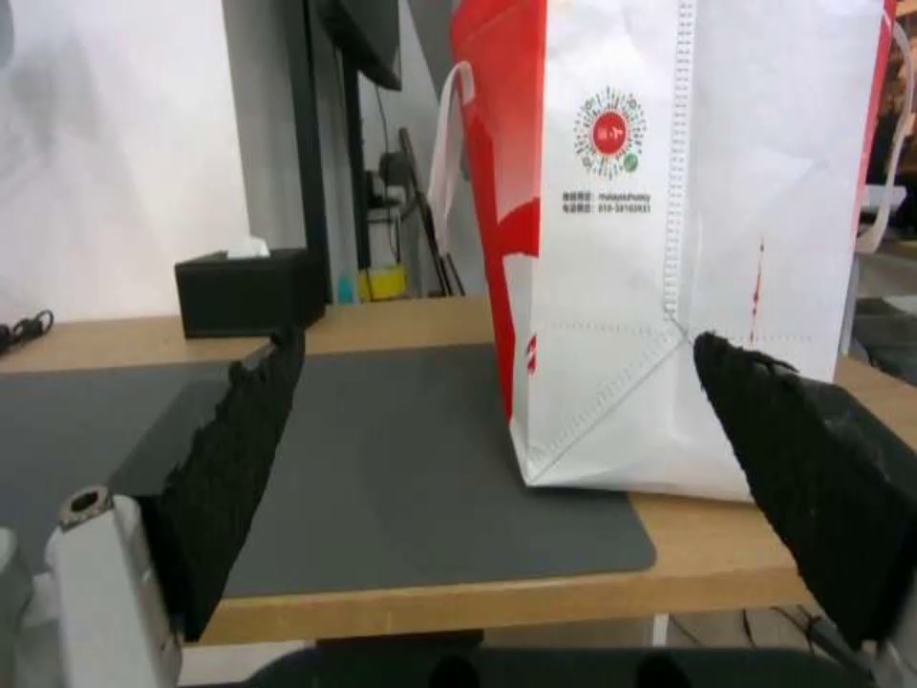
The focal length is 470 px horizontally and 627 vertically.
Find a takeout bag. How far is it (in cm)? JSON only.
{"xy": [631, 288], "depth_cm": 30.9}
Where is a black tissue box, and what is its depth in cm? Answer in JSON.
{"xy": [245, 292], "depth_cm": 71.9}
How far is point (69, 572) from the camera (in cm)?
6.5
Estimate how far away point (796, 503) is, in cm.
9.1
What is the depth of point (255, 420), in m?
0.10
